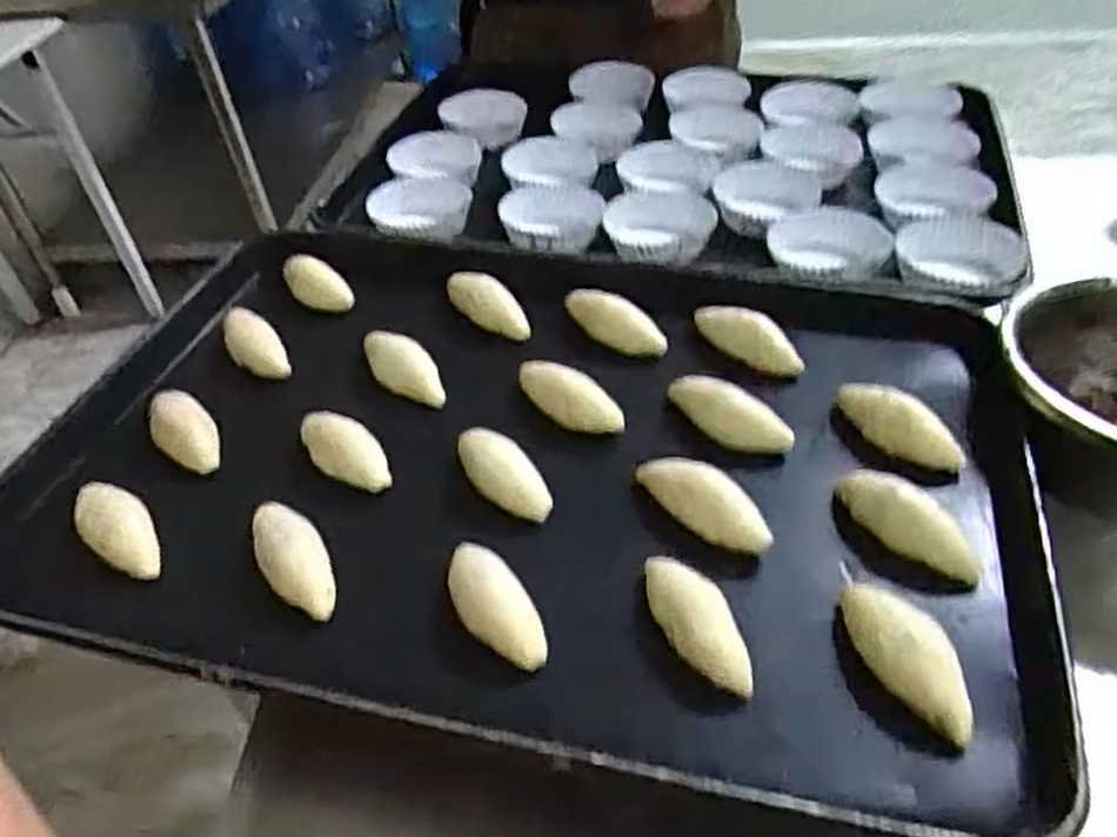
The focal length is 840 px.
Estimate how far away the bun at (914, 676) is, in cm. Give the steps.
Endpoints: (842, 589), (974, 721)
Actual size ≈ 9.0 cm
Size in pixels = √((974 − 842)² + (721 − 589)²) = 187 px
Depth = focal length × actual size ÷ size in pixels = 840 × 9.0 ÷ 187 = 40.4 cm
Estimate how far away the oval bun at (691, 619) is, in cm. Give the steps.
Endpoints: (659, 556), (749, 699)
Actual size ≈ 8.7 cm
Size in pixels = √((749 − 659)² + (699 − 556)²) = 169 px
Depth = focal length × actual size ÷ size in pixels = 840 × 8.7 ÷ 169 = 43.2 cm
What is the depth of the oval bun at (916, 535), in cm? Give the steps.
Endpoints: (846, 473), (979, 583)
Actual size ≈ 9.5 cm
Size in pixels = √((979 − 846)² + (583 − 473)²) = 173 px
Depth = focal length × actual size ÷ size in pixels = 840 × 9.5 ÷ 173 = 46.1 cm
